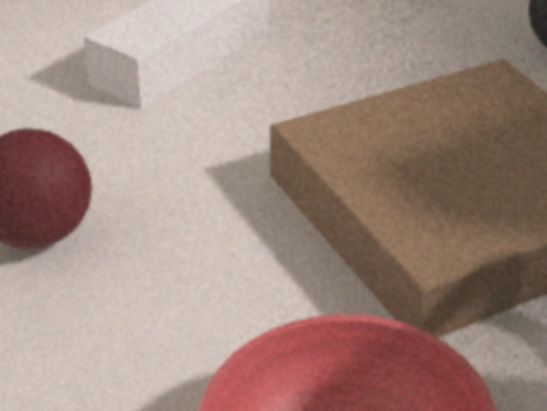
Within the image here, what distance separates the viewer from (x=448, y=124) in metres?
0.463

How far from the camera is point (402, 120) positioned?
465mm

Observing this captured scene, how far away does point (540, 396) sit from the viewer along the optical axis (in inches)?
15.10

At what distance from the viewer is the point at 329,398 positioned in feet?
1.232

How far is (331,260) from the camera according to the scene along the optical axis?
438mm

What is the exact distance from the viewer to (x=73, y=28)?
57.3 cm

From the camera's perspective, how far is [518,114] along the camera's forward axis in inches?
18.41
